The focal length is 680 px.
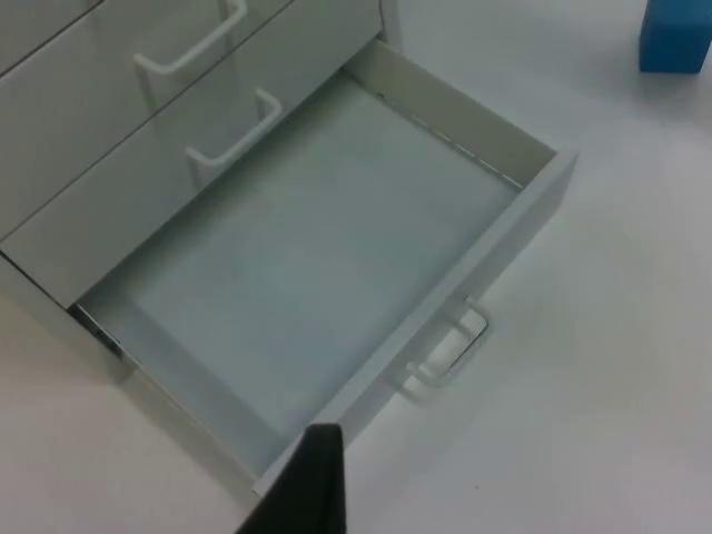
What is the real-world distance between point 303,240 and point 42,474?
257 millimetres

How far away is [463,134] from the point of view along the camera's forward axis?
0.56 metres

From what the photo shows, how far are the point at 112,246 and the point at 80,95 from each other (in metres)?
0.11

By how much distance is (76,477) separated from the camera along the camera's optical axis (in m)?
0.48

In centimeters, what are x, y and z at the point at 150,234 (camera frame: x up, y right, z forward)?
(3.0, -14.1, 46.1)

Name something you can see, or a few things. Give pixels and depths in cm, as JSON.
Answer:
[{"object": "block", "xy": [675, 39], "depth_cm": 56.3}]

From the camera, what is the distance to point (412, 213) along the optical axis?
55.8 centimetres

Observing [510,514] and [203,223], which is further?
[203,223]

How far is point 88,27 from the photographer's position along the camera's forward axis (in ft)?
1.14

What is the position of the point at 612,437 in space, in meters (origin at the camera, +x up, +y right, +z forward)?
(-0.102, 0.163, 0.444)

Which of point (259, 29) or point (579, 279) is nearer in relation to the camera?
point (259, 29)

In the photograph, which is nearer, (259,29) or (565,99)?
(259,29)

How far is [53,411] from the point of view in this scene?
1.686 feet

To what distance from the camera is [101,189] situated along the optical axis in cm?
41.0

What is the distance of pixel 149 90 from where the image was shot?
1.304ft

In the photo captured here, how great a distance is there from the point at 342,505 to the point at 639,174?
1.660 ft

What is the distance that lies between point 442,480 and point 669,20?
1.332 ft

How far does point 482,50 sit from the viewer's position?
64.1cm
